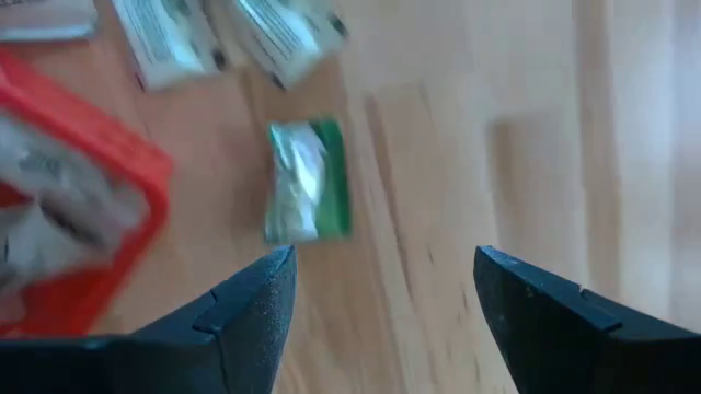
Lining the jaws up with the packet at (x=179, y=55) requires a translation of 7.1 centimetres to the left and 5.9 centimetres up.
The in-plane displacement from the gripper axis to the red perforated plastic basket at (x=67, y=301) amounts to 12.5 centimetres to the left and 3.1 centimetres down.
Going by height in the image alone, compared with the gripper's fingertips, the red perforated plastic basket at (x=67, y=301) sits lower.
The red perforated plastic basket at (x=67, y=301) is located 13.0 centimetres from the end effector's fingertips.
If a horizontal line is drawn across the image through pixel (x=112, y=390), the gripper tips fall above it.
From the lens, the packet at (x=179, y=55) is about 12.1 centimetres away.
